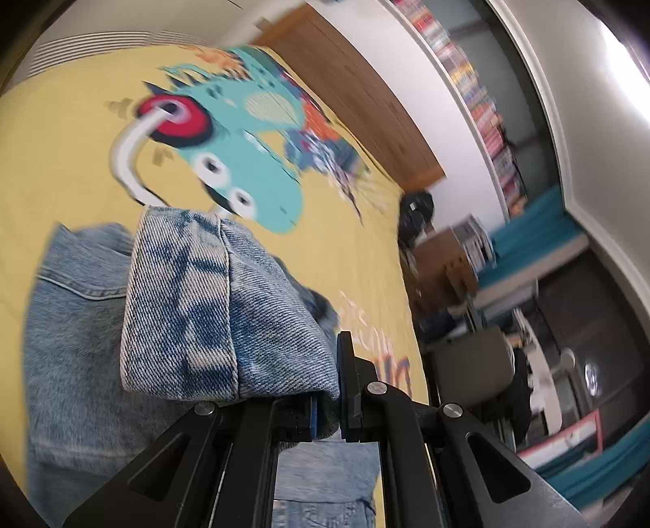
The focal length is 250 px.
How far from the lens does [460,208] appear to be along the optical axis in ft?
6.145

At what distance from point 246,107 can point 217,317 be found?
2.889 feet

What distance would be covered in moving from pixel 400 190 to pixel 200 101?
1471 millimetres

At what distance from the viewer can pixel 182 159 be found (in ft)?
1.232

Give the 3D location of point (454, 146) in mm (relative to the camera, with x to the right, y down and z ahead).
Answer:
(946, -948, 1510)

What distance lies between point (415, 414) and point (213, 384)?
0.058 meters

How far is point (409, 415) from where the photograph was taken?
61mm

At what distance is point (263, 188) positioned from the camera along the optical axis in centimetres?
55.4

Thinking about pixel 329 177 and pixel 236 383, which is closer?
pixel 236 383

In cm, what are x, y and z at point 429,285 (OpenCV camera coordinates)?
(82.7, 8.4, 190.5)

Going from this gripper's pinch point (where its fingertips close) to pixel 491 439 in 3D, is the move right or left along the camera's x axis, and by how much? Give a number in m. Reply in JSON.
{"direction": "right", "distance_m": 0.044}

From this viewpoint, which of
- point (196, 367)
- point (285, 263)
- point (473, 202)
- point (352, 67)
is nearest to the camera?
point (196, 367)

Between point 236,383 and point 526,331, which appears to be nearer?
point 236,383

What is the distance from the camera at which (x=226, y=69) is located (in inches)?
27.24

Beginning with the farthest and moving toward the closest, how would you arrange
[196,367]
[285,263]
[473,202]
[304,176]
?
[473,202], [304,176], [285,263], [196,367]

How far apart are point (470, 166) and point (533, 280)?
1.229 metres

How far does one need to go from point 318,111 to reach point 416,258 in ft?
4.692

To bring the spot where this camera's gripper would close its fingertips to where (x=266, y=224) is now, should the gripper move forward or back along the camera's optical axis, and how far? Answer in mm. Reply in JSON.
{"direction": "forward", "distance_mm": 372}

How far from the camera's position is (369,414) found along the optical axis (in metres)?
0.067

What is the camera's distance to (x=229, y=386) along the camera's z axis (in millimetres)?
62

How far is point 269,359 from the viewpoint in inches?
2.70

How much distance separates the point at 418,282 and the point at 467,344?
77.2 centimetres

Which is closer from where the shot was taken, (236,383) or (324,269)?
(236,383)

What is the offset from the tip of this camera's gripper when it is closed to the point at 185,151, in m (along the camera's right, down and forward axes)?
(-0.269, -0.272, 0.257)

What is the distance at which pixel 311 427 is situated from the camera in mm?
63

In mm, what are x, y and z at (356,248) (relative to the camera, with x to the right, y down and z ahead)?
(107, -93, 865)

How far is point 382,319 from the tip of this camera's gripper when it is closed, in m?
0.657
